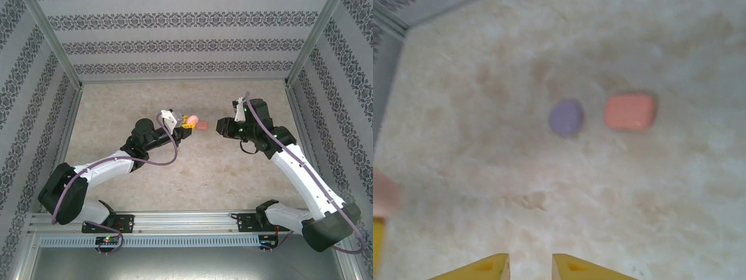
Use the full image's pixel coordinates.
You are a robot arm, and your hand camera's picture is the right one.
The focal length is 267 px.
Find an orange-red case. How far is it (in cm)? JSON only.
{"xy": [629, 112], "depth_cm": 32.3}
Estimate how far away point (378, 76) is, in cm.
75.8
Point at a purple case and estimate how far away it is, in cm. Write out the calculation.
Location: (566, 116)
Opposite edges: (548, 117), (584, 117)
Apparent size = 584 − 548 = 36 px
Actual size ≈ 5.1 cm
Depth = focal length × actual size ÷ apparent size = 267 × 5.1 ÷ 36 = 37.8 cm
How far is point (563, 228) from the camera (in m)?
0.355
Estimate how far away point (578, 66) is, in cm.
40.3
